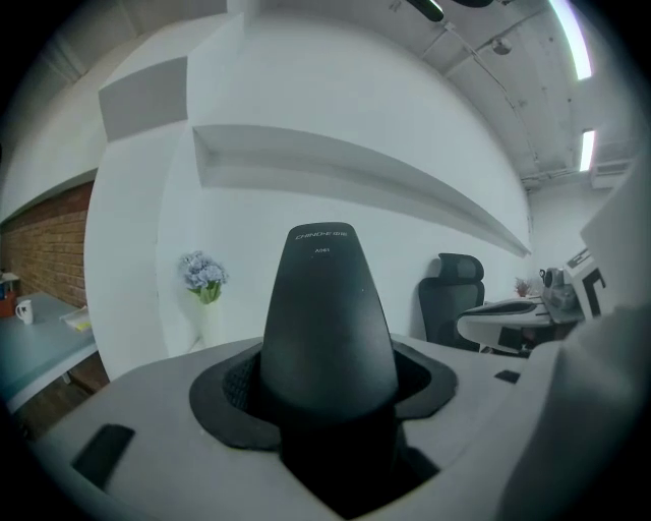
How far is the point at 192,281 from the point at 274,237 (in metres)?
0.30

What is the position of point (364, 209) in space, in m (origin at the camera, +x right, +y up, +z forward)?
(0.165, 0.220, 0.641)

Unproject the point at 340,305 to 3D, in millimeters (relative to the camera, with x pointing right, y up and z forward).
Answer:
(7, -24, 77)

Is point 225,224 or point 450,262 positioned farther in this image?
point 450,262

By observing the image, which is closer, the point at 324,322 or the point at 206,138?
the point at 324,322

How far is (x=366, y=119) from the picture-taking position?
17.75 inches

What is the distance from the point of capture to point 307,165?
0.56 meters

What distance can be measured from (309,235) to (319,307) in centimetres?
5.5

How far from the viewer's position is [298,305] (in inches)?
3.14

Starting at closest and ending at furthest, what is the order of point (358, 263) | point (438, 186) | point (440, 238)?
point (358, 263)
point (438, 186)
point (440, 238)

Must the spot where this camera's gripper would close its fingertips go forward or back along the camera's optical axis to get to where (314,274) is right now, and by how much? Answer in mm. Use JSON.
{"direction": "back", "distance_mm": 19}

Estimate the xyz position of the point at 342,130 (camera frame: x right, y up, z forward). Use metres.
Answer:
(0.052, 0.433, 0.425)

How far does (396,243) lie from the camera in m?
0.70

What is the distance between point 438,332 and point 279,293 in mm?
921

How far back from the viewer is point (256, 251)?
515mm

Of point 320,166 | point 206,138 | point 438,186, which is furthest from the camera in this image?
point 438,186

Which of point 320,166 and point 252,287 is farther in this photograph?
point 320,166

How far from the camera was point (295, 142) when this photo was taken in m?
0.45

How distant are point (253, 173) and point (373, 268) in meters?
0.62

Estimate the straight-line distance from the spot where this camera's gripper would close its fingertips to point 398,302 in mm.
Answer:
715

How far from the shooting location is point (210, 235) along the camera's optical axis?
1.514ft

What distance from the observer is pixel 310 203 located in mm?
570

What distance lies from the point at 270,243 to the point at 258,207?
0.462 feet

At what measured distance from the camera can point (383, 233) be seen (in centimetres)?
67.4

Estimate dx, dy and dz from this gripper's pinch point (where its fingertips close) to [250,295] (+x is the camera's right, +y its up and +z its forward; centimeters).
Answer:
(-28.1, -7.7, 40.1)

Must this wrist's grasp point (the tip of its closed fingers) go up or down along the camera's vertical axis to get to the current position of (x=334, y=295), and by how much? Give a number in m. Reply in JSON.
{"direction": "up", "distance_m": 0.034}

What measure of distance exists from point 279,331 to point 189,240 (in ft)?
1.79
